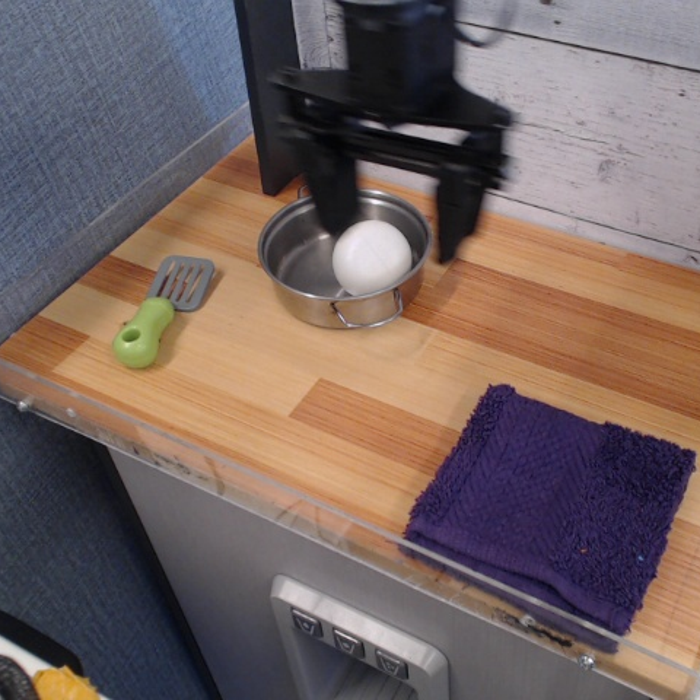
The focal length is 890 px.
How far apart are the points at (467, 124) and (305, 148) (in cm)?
7.3
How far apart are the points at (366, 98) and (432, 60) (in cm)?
2.9
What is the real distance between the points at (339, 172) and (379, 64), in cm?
6.5
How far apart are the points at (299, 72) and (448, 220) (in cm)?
8.8
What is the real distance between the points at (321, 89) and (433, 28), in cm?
5.2
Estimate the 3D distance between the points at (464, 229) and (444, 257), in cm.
1.8
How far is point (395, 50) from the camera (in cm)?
32.2
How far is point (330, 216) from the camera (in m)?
0.386
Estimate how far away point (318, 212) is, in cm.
38.7
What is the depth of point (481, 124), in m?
0.332
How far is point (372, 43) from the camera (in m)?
0.324
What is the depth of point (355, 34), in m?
0.325
